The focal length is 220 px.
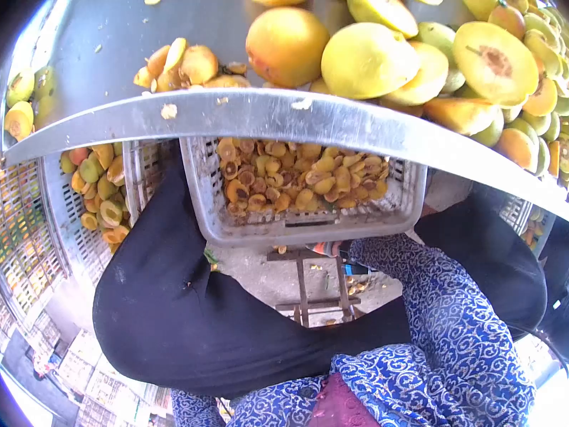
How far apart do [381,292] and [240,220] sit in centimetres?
62.2

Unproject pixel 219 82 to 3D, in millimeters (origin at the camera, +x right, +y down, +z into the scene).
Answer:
(-44, -85, 120)

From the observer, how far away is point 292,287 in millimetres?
720

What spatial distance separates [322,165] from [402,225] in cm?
16.5

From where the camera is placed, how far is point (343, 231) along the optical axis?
1.075 ft

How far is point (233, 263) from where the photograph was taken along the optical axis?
2.255 feet

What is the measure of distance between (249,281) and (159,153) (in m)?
0.499

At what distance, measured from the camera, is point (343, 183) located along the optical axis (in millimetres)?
371

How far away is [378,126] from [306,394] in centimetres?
24.8

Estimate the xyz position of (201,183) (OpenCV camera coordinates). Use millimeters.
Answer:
(-124, -45, 311)

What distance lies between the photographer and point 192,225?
1.064ft

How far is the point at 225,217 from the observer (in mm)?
387

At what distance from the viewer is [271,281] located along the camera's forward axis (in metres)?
0.717

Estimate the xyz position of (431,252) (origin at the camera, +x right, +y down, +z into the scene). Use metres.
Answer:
(0.223, 0.059, 0.277)

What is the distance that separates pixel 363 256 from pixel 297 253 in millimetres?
278

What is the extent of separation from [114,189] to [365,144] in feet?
1.577

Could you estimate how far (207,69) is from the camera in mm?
118

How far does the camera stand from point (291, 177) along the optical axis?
38.1cm
